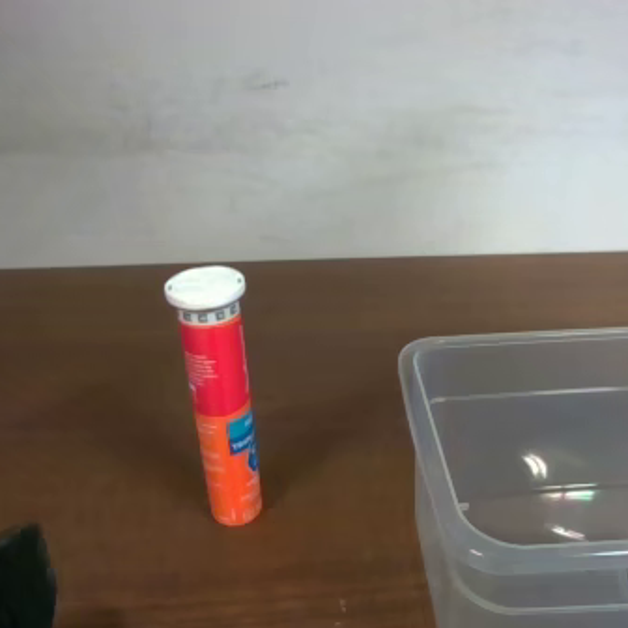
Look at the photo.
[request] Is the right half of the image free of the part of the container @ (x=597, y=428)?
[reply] No.
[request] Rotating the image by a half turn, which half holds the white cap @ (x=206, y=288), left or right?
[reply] Right.
